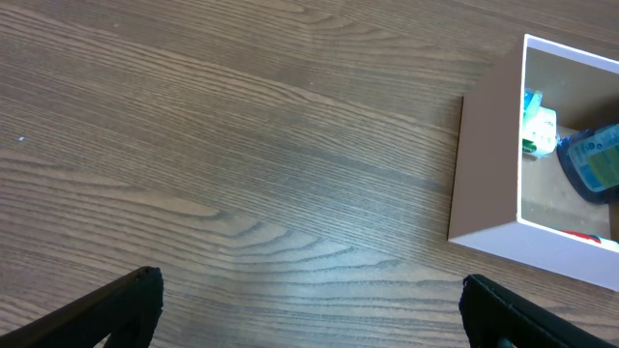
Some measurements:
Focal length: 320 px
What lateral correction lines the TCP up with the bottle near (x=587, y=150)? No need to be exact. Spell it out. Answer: Two hundred ninety-eight millimetres right
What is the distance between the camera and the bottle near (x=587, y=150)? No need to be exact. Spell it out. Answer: Three hundred thirty-four millimetres
